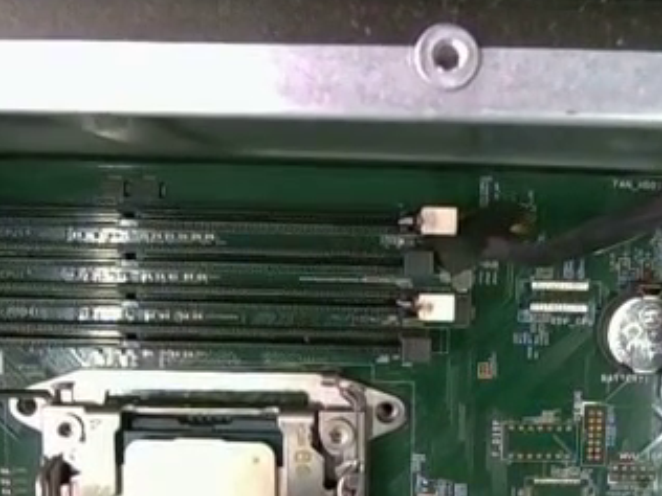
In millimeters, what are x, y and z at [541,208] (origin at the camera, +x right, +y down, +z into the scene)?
(54, -10, 211)

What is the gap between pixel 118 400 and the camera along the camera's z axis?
0.731 ft

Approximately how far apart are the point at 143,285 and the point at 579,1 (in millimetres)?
174

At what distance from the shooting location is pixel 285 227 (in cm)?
21.9

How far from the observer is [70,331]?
0.23m

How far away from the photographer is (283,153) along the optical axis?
0.21m

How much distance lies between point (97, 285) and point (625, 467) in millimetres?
147

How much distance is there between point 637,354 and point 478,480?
5.4 cm

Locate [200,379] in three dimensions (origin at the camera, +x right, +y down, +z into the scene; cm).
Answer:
(-3.4, 3.5, 22.1)

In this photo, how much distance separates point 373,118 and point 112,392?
0.17m

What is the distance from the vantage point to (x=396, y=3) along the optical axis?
6.8cm

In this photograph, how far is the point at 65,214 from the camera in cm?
22.6

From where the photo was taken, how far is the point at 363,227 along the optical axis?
0.21 metres

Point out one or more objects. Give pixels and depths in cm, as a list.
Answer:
- green board (556, 438): 21.2 cm

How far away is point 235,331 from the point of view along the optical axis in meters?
0.22

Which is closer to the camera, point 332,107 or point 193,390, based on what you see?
point 332,107

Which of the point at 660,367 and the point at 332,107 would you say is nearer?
the point at 332,107

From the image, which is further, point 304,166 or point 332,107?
point 304,166
